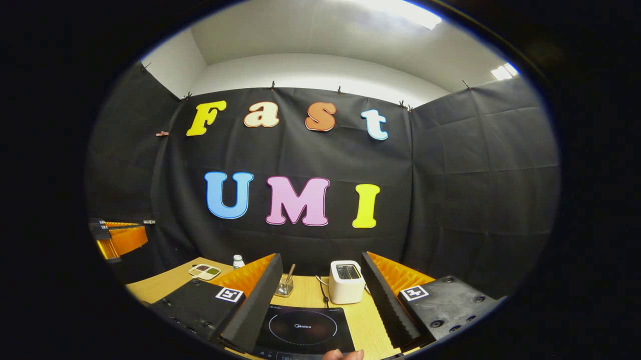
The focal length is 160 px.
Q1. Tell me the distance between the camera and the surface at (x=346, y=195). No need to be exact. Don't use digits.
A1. Ninety-eight centimetres.

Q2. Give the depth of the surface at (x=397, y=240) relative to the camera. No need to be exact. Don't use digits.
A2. Ninety-nine centimetres.

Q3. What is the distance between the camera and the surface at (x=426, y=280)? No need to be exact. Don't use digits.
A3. Eight centimetres.

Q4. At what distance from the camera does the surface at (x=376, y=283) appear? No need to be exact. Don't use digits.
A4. Nine centimetres.

